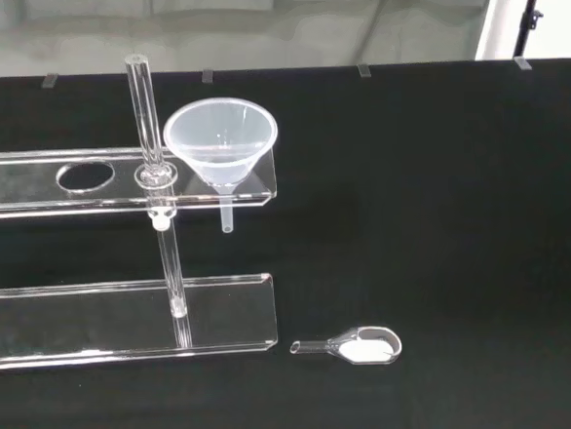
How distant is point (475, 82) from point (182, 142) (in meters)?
0.678

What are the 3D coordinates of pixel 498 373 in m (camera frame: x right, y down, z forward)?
(0.201, 0.151, 0.567)

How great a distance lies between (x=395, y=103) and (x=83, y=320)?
0.582 metres

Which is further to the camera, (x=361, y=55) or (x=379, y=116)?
(x=361, y=55)

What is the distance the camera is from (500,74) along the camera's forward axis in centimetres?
102.5

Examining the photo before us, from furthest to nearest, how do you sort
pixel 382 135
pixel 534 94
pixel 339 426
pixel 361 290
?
1. pixel 534 94
2. pixel 382 135
3. pixel 361 290
4. pixel 339 426

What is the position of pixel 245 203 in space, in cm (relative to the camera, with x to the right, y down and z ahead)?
(-3.2, -0.9, 47.3)

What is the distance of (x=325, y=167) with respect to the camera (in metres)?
0.814

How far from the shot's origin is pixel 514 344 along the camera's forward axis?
59.3 centimetres

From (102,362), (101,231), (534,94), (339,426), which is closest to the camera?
(339,426)

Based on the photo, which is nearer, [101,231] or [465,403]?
[465,403]

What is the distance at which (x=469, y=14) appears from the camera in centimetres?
120.4

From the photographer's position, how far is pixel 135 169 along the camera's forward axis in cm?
49.7

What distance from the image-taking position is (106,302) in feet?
2.046

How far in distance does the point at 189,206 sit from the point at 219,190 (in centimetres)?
2.7

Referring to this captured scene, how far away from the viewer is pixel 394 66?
104.1cm

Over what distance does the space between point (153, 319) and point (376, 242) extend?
0.887ft

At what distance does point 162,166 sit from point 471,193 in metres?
0.446

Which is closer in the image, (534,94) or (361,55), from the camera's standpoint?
(534,94)

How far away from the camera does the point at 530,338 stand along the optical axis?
599 millimetres

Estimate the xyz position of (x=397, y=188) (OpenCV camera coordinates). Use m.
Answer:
(0.146, -0.034, 0.781)

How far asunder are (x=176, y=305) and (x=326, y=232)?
0.692 feet

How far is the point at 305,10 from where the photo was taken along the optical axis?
1166 mm
